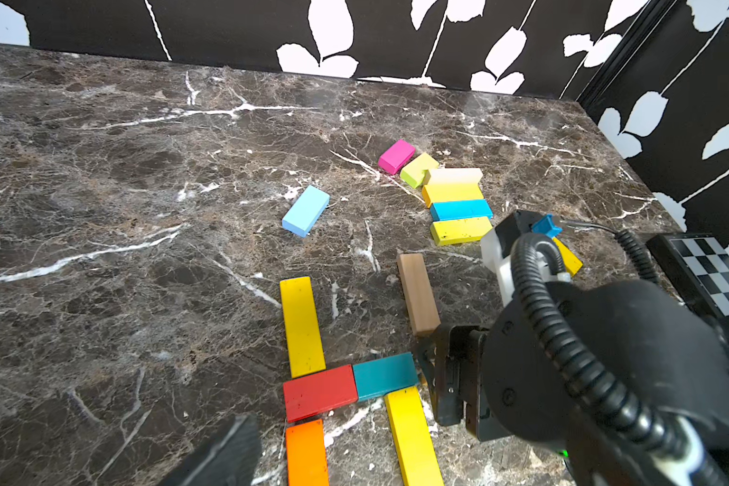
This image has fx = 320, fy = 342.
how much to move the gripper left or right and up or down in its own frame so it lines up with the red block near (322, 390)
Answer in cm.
7.4 centimeters left, 14.4 centimeters down
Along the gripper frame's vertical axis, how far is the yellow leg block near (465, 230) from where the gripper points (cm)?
9.0 centimeters down
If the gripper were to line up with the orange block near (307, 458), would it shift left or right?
left
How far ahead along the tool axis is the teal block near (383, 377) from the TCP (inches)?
6.0 inches
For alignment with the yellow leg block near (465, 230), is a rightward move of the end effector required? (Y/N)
Y
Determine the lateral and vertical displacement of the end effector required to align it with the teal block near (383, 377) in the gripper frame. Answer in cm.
2.3 centimeters left, 15.1 centimeters down
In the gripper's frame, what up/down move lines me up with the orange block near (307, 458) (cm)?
16.5 centimeters down
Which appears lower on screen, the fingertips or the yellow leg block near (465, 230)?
the fingertips
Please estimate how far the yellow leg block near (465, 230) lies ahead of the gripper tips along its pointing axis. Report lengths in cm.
33.1 centimeters
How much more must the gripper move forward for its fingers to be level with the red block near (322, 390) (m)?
0.133 meters
